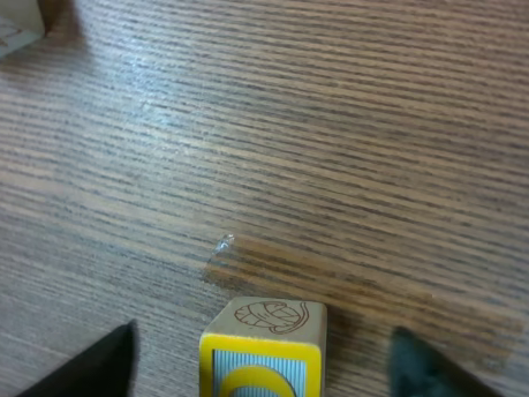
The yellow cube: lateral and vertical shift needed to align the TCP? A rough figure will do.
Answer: 0 mm to the right and 7 mm up should do it.
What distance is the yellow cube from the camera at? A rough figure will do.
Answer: 87 mm.
